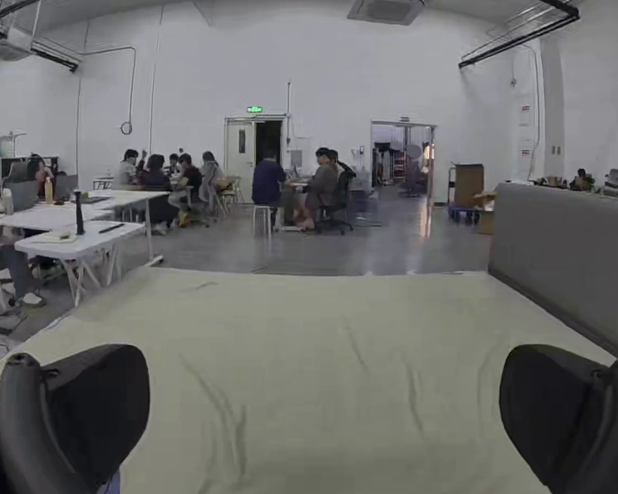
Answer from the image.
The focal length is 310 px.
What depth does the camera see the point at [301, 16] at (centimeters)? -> 603.3 centimeters
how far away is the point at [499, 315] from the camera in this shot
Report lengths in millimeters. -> 1106 millimeters
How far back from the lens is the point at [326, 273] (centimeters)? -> 318.4 centimeters
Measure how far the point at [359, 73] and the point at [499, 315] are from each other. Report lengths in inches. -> 274.6 inches
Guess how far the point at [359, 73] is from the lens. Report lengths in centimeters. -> 650.9 centimeters
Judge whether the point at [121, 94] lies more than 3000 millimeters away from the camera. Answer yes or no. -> yes
